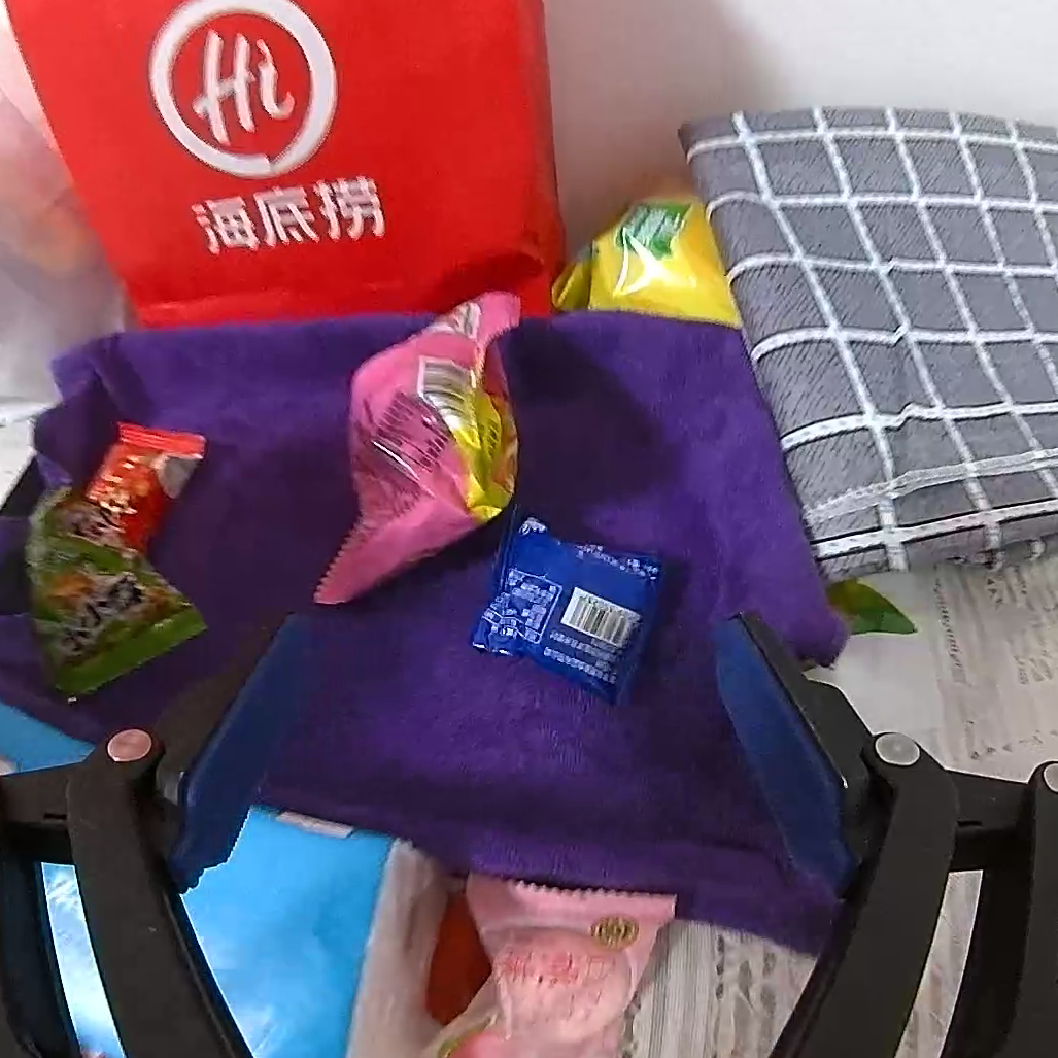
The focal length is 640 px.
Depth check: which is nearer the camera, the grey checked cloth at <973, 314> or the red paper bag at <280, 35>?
That's the red paper bag.
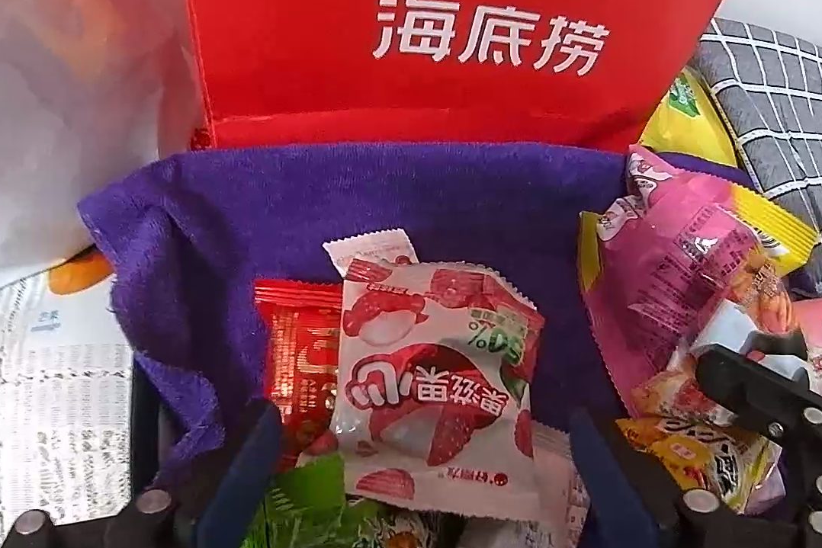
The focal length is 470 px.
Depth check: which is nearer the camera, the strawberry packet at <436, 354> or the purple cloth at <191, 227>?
That's the strawberry packet.
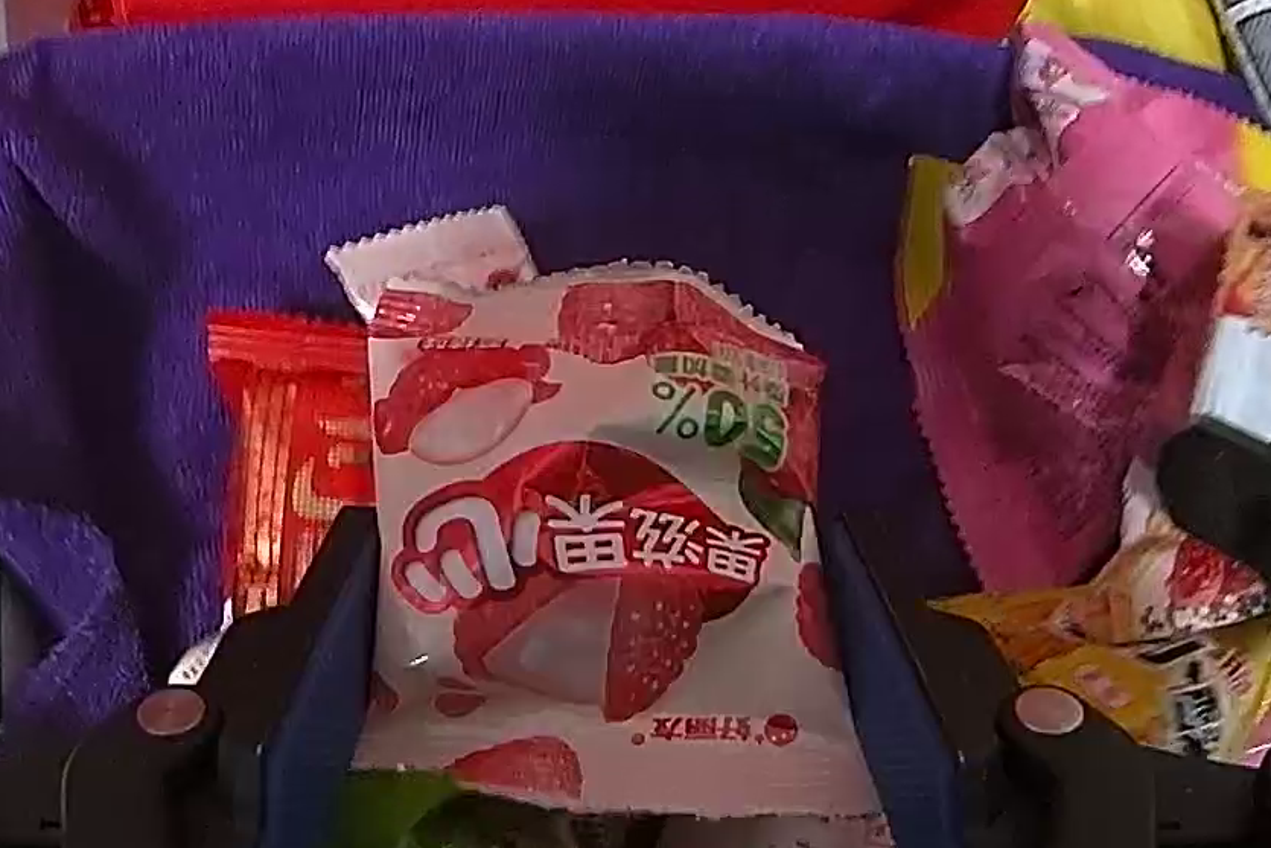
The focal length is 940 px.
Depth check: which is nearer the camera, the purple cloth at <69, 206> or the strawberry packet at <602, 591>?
That's the strawberry packet.
